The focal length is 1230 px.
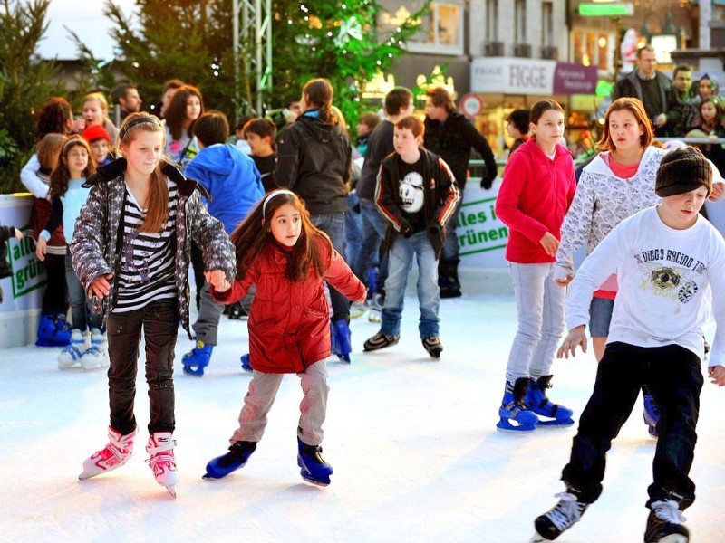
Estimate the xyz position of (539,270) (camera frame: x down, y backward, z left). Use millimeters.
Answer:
(-6, -5621, -812)

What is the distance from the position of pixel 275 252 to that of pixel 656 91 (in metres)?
7.58

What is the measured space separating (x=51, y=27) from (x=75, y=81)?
1912 millimetres

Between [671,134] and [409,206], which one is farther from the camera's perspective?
[671,134]

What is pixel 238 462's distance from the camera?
473 cm

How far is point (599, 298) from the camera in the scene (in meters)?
5.33

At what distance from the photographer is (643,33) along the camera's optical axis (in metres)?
33.7

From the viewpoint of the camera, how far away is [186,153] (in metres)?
8.62

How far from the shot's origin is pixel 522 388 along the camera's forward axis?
5.68 meters

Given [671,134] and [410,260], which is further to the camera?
[671,134]

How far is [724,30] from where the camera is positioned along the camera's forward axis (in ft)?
84.1

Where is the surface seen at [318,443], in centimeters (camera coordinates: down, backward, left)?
(65, -463, 17)

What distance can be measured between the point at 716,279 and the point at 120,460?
2.35 metres

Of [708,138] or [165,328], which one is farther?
[708,138]

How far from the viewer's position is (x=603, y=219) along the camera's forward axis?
17.0ft

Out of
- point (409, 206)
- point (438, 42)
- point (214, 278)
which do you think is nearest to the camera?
point (214, 278)

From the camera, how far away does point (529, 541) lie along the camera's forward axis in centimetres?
390

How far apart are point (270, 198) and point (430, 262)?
10.0 feet

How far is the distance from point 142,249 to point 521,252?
1910mm

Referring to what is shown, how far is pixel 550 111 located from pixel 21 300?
14.2 ft

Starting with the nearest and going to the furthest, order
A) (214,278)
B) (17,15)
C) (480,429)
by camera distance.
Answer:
(214,278) → (480,429) → (17,15)

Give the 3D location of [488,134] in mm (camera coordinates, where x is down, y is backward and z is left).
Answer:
(-4033, -36031, -3687)

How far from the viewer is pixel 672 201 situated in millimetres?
3908
